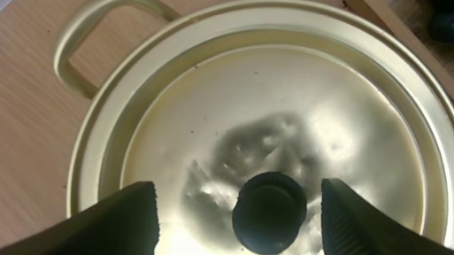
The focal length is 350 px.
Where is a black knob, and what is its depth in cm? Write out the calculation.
Location: (270, 214)
Edge pixels: (237, 197), (299, 229)
Span in the image = sqrt((299 - 237)^2 + (229 - 197)^2) = 70 px
Real span: about 2.4 cm
Distance = focal length * real span / span in the image = 350 * 2.4 / 70 = 12.0 cm
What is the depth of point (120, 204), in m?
0.100
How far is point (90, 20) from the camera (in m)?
0.130
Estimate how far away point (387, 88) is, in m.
0.146
